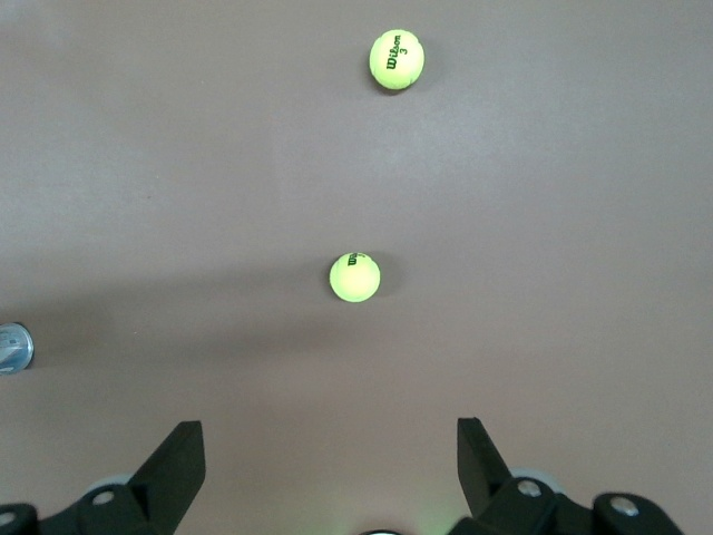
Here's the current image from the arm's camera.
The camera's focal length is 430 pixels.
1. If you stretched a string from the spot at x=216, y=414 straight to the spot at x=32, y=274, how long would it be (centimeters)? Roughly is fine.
Close to 35 cm.
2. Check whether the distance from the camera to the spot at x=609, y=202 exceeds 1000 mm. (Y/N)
N
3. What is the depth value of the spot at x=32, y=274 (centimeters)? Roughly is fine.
Approximately 64 cm.
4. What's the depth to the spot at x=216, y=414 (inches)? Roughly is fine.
Depth: 27 in.
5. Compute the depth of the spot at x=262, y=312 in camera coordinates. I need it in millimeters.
About 642 mm from the camera.
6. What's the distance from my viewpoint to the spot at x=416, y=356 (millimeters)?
Estimated at 646 mm.
